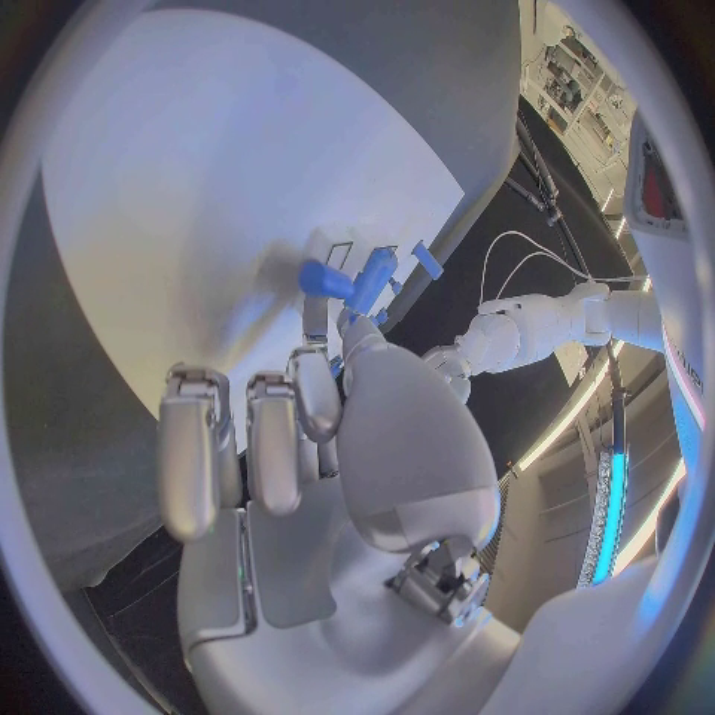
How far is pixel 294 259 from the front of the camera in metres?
0.103

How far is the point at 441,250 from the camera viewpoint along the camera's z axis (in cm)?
43.0

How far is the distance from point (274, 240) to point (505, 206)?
2.460 ft

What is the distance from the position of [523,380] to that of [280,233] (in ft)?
3.821

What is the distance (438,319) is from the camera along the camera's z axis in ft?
2.306

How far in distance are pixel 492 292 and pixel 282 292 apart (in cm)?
71.2

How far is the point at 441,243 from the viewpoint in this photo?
0.369 meters

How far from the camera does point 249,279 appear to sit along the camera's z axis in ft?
0.289

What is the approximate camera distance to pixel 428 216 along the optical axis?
0.643 feet

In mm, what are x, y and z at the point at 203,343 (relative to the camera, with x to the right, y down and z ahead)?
(-78, -6, 90)

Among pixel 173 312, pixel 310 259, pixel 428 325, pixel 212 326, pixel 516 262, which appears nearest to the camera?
pixel 173 312

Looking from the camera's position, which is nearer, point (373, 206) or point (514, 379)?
point (373, 206)

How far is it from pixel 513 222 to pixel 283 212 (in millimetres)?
751

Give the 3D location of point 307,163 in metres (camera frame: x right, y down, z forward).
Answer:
(-0.018, -0.063, 0.066)

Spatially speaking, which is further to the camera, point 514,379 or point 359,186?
point 514,379

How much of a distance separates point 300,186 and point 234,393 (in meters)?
0.136

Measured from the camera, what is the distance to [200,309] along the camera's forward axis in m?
0.075

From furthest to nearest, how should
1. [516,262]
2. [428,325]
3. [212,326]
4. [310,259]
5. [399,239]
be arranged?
[428,325]
[516,262]
[399,239]
[310,259]
[212,326]

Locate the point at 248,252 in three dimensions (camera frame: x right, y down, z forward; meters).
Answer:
(-0.045, -0.037, 0.077)

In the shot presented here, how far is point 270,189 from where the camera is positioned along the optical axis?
0.064 m

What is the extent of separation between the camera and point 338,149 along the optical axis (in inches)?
2.77

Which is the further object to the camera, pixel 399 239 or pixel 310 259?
pixel 399 239

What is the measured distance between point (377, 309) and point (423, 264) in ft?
0.316
